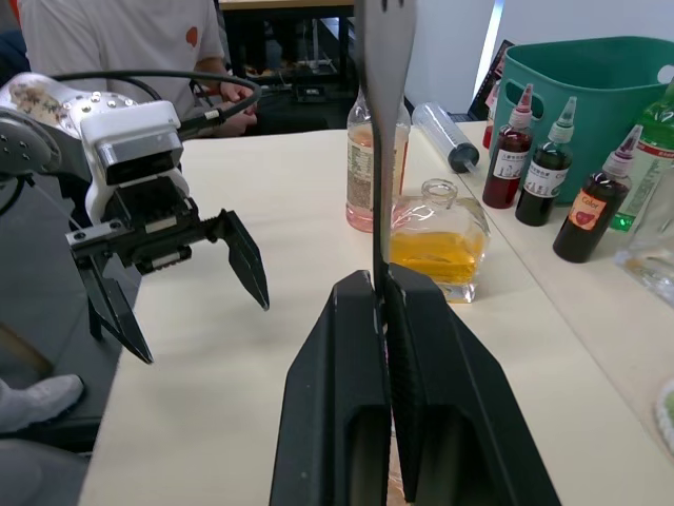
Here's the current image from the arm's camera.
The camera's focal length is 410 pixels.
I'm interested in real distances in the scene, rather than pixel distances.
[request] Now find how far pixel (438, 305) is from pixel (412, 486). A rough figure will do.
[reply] 3 cm
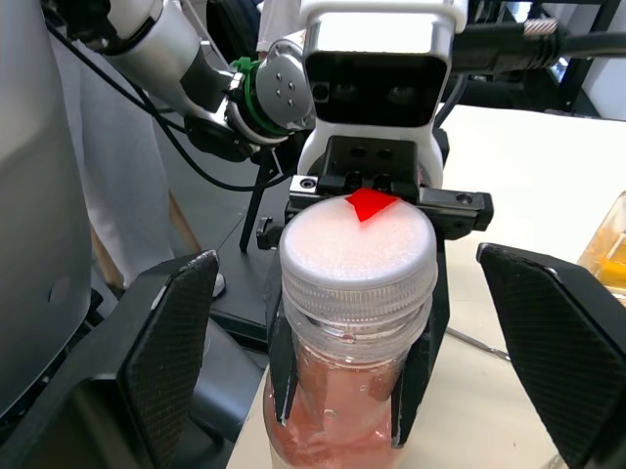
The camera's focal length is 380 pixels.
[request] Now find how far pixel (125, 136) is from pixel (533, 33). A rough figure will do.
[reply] 87 cm
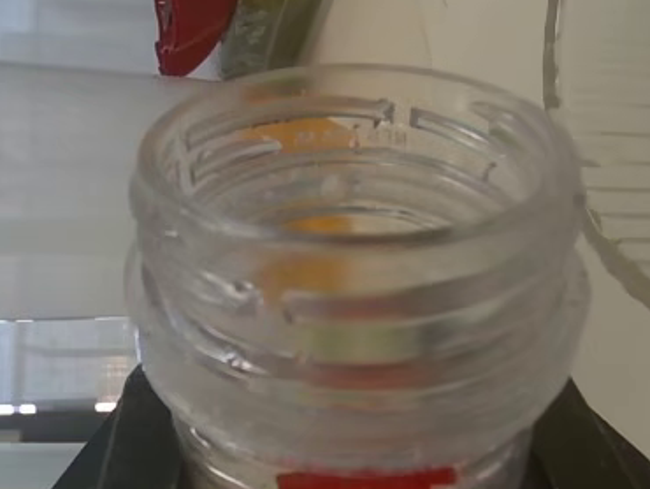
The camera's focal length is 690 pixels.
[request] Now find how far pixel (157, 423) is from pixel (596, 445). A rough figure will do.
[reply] 4 cm
